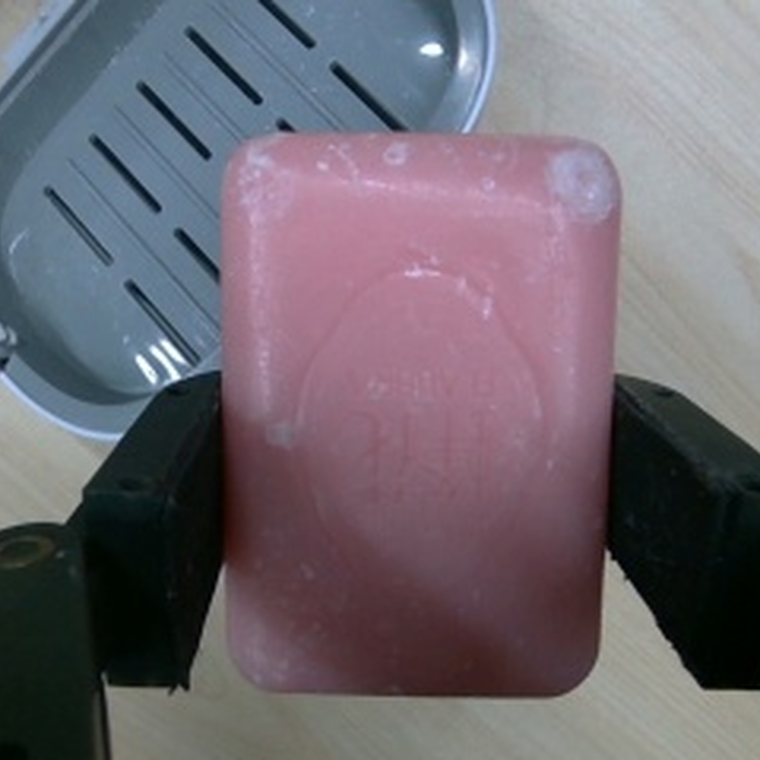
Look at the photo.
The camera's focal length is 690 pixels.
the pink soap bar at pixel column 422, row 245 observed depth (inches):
3.2
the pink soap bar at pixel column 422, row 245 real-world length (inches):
2.7
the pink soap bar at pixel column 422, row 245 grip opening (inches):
1.9
